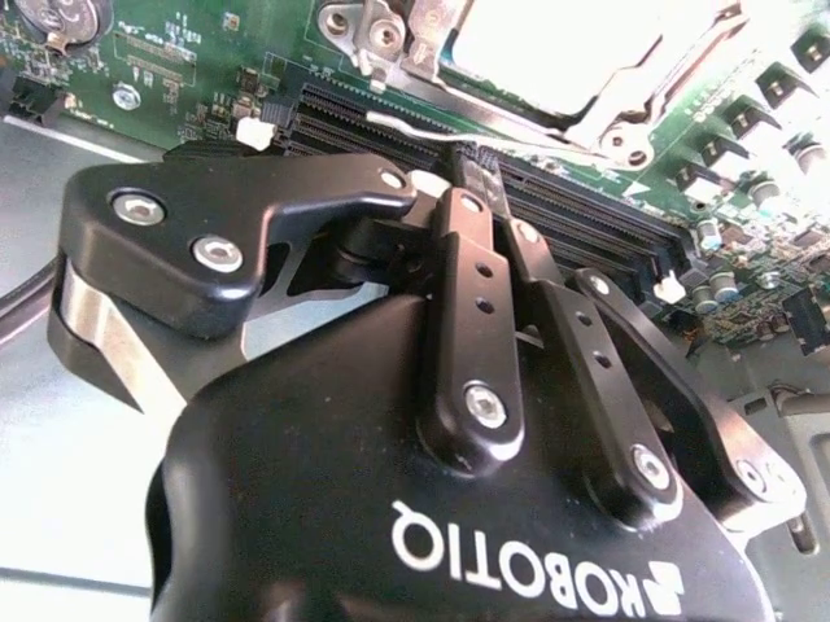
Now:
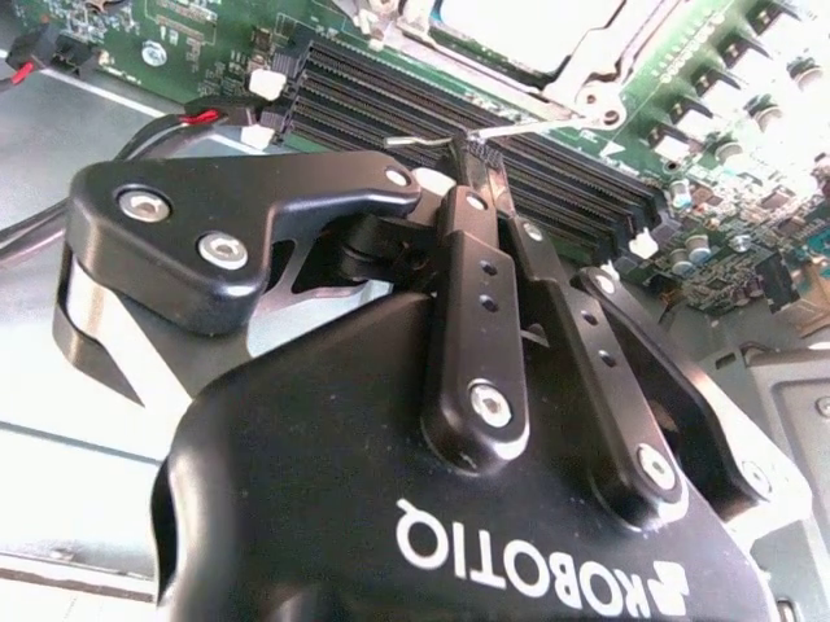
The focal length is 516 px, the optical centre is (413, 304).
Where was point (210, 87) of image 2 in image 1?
[191, 130]
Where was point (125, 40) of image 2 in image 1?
[93, 82]
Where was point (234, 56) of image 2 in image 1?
[217, 98]
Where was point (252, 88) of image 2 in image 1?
[239, 137]
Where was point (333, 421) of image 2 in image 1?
on the gripper
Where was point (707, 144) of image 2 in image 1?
[740, 183]
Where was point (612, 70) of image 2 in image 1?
[641, 110]
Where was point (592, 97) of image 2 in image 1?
[618, 139]
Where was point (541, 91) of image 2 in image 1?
[562, 133]
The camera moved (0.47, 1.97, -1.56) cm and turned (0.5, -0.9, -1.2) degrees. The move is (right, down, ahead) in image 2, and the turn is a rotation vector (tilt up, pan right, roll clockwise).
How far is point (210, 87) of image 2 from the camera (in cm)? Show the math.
Match in image 1: (191, 130)
Lens distortion: small
Corrected for the turn = (191, 130) rotated by (-0.5, 0.9, 1.2) degrees = (205, 132)
Disparity in y = 132 - 87 = 45 px
Pixels from centre = 132 - 304 = -172 px
Depth = (focal length · move down - pixels from centre · move ahead) / disparity = (516 · 1.97 - (-172) · (-1.56)) / 45 = (1016.52 - 268.32) / 45 = 748.2 / 45 = 16.6 cm
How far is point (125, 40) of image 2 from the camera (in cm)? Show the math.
Match in image 1: (93, 82)
Lens distortion: small
Corrected for the turn = (93, 82) rotated by (-0.5, 0.9, 1.2) degrees = (110, 83)
Disparity in y = 83 - 40 = 43 px
Pixels from centre = 83 - 304 = -221 px
Depth = (focal length · move down - pixels from centre · move ahead) / disparity = (516 · 1.97 - (-221) · (-1.56)) / 43 = (1016.52 - 344.76) / 43 = 671.76 / 43 = 15.6 cm
